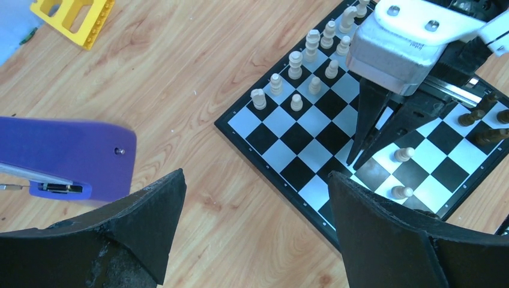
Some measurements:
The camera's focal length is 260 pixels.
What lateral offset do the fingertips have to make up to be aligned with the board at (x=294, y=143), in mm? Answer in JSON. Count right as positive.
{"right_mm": 46}
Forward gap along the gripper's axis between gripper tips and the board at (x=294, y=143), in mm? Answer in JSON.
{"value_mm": 131}
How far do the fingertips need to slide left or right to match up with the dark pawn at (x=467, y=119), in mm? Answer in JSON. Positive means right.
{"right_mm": 250}
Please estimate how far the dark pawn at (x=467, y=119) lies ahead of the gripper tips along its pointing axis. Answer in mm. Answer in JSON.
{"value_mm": 139}
